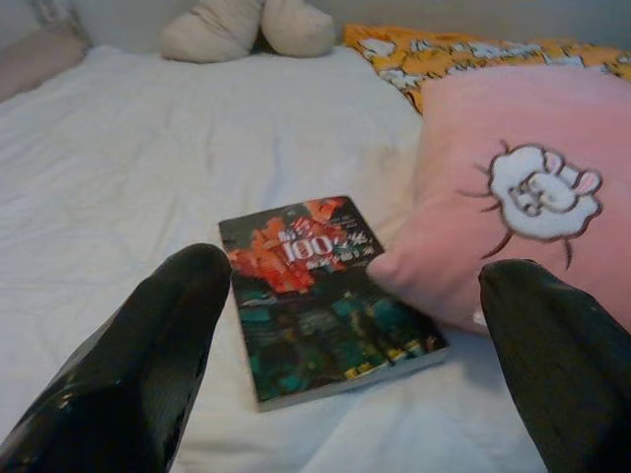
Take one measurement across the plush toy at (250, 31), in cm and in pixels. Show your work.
Actual span ≈ 44.0 cm
Endpoints: (162, 31), (334, 31)
Apparent span = 334 − 162 = 172 px
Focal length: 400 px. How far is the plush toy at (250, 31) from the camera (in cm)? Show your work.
Depth = focal length × actual span ÷ apparent span = 400 × 44.0 ÷ 172 = 102.3 cm
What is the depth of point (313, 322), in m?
0.310
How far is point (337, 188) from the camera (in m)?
0.495
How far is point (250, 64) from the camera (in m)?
0.977
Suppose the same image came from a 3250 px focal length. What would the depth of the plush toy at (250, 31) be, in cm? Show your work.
Depth = focal length × actual span ÷ apparent span = 3250 × 44.0 ÷ 172 = 831.4 cm
